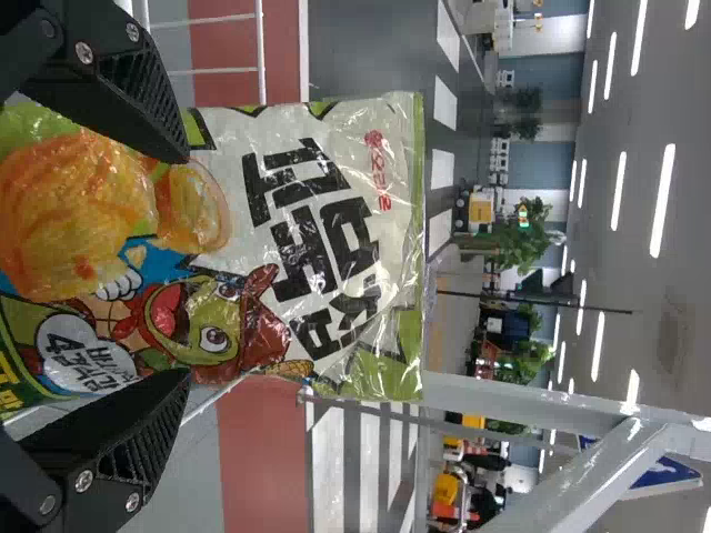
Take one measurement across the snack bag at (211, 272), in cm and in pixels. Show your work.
Physical size ≈ 11.9 cm
Edges: (206, 108), (215, 383)
Size in the image = √((215 − 206)² + (383 − 108)²) = 275 px
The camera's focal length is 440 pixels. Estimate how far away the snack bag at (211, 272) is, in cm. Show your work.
Depth = focal length × physical size ÷ size in the image = 440 × 11.9 ÷ 275 = 19.0 cm
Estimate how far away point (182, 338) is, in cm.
17.3
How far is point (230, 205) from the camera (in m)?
0.179
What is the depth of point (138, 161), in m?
0.180
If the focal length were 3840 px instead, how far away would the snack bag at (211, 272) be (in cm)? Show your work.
Depth = focal length × physical size ÷ size in the image = 3840 × 11.9 ÷ 275 = 166.2 cm
